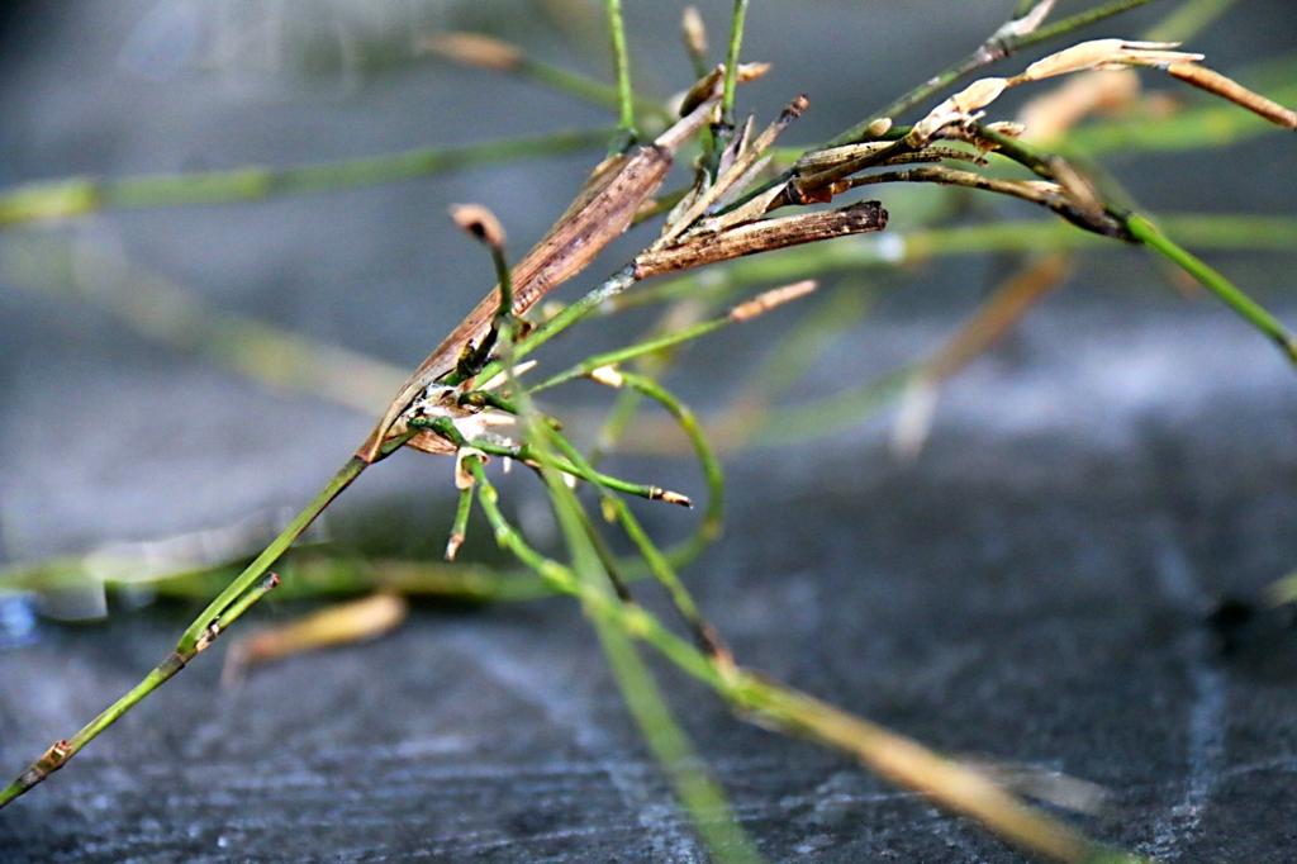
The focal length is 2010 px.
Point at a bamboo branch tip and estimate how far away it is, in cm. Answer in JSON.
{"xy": [473, 50], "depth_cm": 18.7}
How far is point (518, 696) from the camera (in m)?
0.180
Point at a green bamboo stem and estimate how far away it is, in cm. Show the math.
Pixel: (649, 552)
Edges: (555, 433), (718, 649)
Apparent size = sqrt((718 - 555)**2 + (649 - 433)**2) = 271 px
True size ~ 2.0 cm
Depth = focal length * true size / apparent size = 2010 * 2.0 / 271 = 14.8 cm
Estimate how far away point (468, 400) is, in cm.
13.3
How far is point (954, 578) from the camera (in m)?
0.195
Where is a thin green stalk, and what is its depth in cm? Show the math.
Pixel: (625, 667)
Edges: (473, 456), (749, 858)
Apparent size = sqrt((749 - 473)**2 + (858 - 456)**2) = 488 px
True size ~ 3.8 cm
Depth = focal length * true size / apparent size = 2010 * 3.8 / 488 = 15.7 cm
